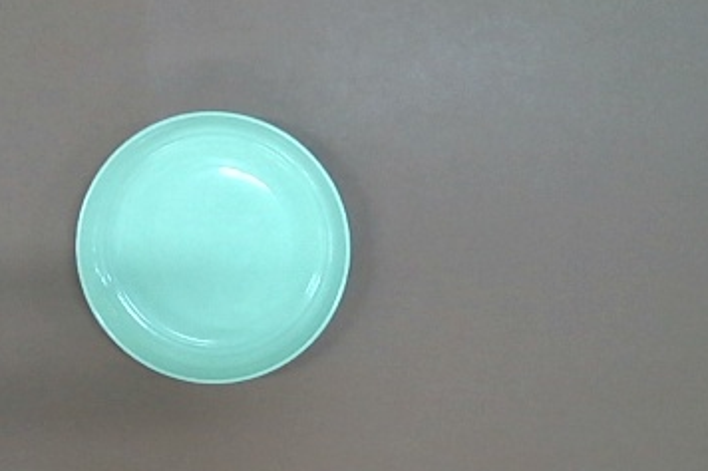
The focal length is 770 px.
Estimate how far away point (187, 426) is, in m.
0.605
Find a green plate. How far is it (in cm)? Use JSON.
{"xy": [213, 247], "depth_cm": 57.5}
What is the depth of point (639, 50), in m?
0.547
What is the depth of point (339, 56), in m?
0.554
